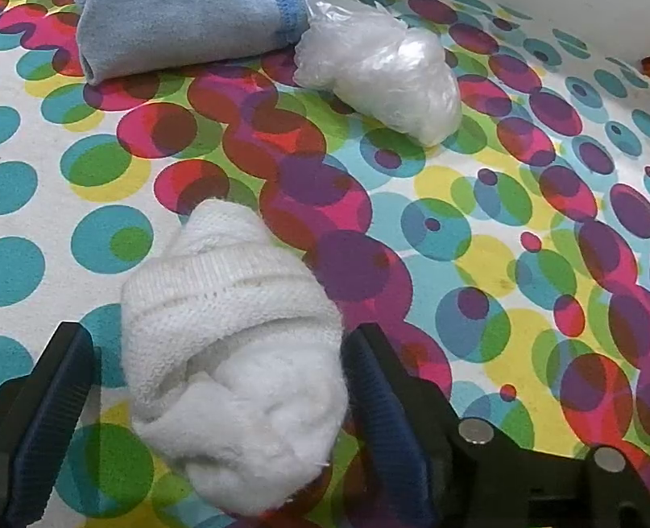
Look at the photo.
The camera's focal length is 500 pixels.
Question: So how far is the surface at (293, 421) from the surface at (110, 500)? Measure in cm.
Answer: 5.1 cm or so.

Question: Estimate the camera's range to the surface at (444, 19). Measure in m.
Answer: I'd estimate 0.238 m.

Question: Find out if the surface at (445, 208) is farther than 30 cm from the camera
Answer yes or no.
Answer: no

